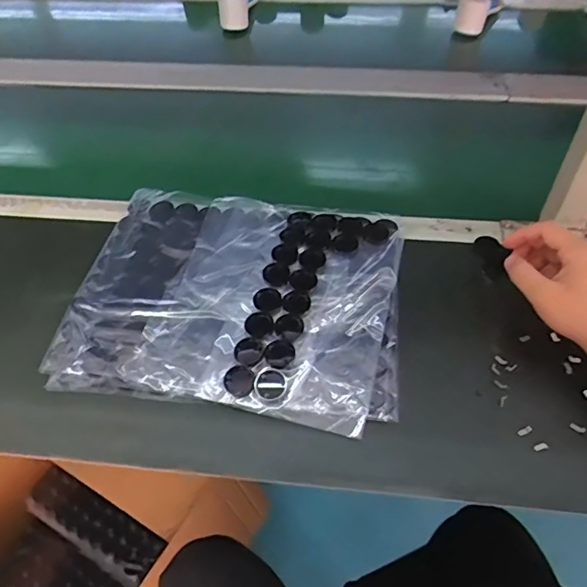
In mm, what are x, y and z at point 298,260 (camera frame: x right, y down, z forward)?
(5, -36, 561)

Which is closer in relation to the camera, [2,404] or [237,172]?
[2,404]

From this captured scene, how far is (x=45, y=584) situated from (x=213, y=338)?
812mm

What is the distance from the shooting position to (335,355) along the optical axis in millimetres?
500

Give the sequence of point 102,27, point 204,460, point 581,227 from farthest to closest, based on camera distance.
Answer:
point 102,27, point 581,227, point 204,460

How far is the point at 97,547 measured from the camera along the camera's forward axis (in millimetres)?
966

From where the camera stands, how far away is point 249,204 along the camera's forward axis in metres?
0.629

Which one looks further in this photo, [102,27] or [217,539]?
[102,27]

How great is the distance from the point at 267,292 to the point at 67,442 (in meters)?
0.244

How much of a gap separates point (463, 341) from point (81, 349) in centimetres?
39.9

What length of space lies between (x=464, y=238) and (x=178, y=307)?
34.7 centimetres

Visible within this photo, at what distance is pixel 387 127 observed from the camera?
3.158 feet

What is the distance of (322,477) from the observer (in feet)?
1.469

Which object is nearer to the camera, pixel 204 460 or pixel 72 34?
pixel 204 460

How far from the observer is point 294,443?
1.502 ft

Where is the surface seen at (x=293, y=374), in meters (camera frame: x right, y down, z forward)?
(0.000, 0.079, 0.489)

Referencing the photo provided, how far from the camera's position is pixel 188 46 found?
4.186 ft

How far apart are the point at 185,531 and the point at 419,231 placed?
60.8 cm

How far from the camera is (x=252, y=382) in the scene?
1.594 feet

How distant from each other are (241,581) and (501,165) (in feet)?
2.492

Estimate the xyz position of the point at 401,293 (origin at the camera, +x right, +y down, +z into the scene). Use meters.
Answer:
(0.122, 0.000, 0.564)

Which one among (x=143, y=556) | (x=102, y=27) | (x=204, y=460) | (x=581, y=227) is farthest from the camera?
(x=102, y=27)

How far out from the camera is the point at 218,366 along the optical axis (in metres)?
0.498
